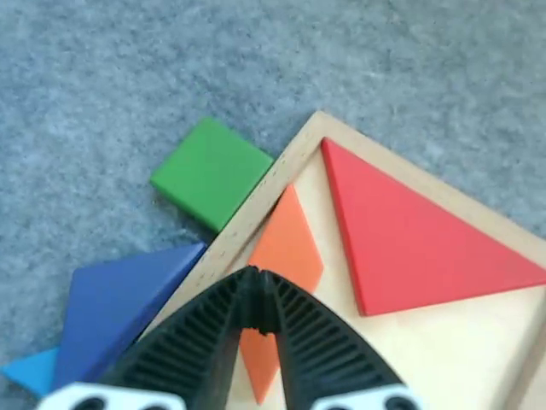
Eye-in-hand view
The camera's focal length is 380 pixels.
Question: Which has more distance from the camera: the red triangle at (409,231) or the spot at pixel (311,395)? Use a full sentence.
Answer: Of the two, the spot at pixel (311,395) and the red triangle at (409,231), the farther is the red triangle at (409,231).

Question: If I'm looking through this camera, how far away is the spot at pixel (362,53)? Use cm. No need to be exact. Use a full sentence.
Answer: The depth of the spot at pixel (362,53) is 18 cm.

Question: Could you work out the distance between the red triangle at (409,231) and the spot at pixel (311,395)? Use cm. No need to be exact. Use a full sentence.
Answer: The estimated distance from the spot at pixel (311,395) to the red triangle at (409,231) is 8 cm.

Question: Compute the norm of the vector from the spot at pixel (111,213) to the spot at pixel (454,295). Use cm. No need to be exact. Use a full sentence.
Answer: Taking depth into account, the spot at pixel (111,213) and the spot at pixel (454,295) are 13 cm apart.

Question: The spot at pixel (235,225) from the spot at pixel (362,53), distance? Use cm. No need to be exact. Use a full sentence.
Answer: From the spot at pixel (235,225) to the spot at pixel (362,53) it is 10 cm.

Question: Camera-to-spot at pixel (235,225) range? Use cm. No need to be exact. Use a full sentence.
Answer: From the viewpoint of this photo, the spot at pixel (235,225) is 14 cm away.

